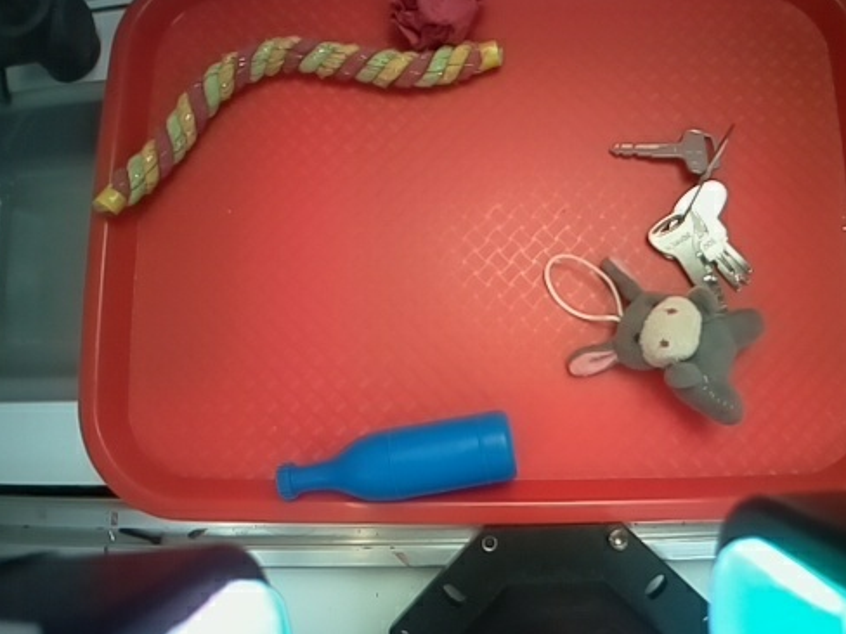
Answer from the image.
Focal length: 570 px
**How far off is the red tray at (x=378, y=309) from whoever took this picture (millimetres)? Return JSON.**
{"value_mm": 281}

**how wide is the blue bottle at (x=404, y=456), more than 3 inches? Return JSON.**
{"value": false}

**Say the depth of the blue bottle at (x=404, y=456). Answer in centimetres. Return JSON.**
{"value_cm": 25}

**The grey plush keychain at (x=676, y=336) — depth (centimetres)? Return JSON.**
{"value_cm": 26}

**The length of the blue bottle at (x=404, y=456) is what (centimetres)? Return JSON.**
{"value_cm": 11}

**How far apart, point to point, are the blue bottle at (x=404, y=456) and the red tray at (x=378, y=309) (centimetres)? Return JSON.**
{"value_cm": 8}

